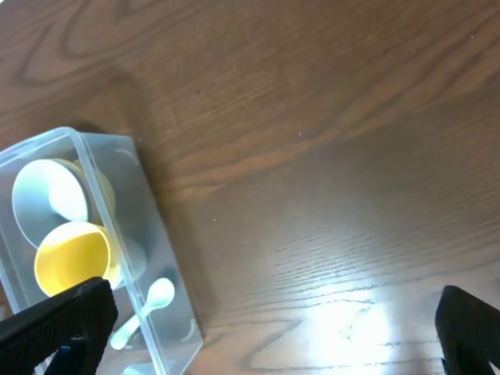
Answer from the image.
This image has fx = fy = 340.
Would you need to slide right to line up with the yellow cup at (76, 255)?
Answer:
no
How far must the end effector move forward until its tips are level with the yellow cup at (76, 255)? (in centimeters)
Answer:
22.5 cm
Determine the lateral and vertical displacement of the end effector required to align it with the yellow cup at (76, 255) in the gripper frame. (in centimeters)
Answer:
21.1 cm left, 14.8 cm down
